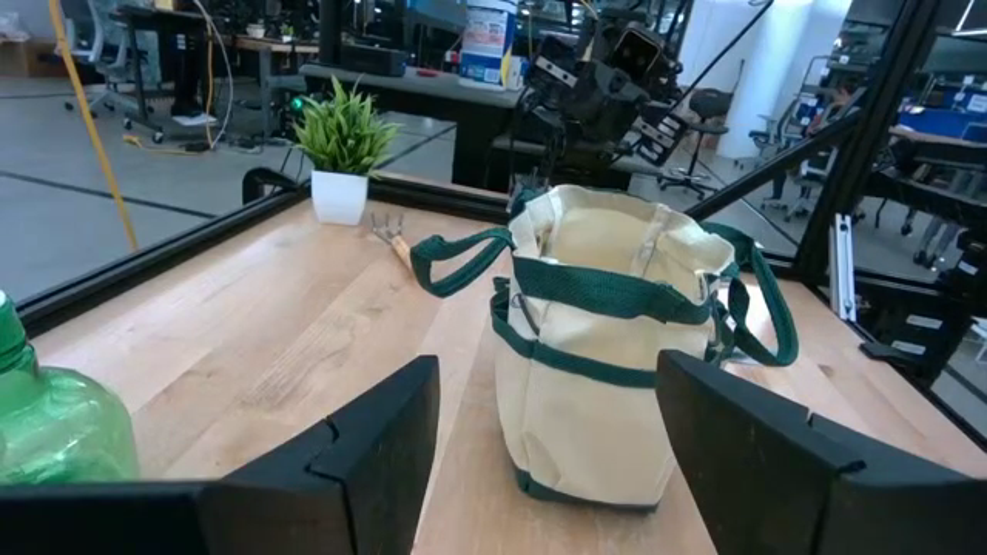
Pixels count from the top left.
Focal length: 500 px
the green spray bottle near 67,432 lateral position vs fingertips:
left by 0.188 metres
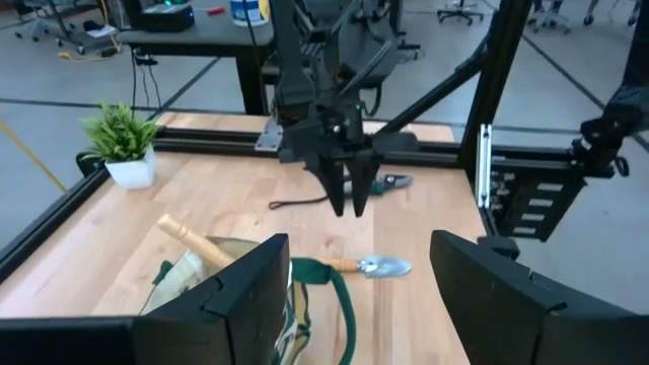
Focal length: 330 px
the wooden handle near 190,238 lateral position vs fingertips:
left by 0.149 metres
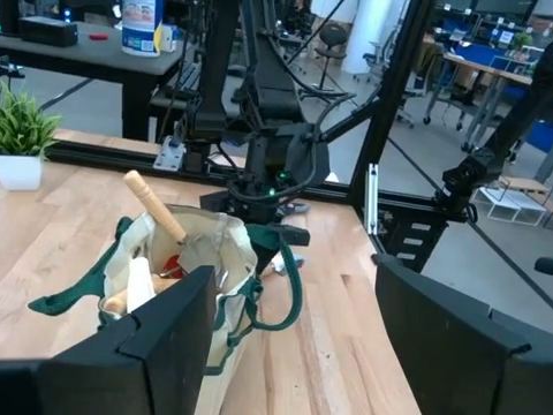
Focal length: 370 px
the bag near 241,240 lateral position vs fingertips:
left by 0.029 metres
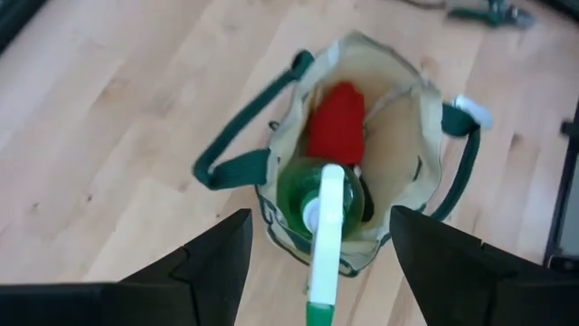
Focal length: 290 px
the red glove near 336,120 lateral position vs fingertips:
right by 0.037 metres
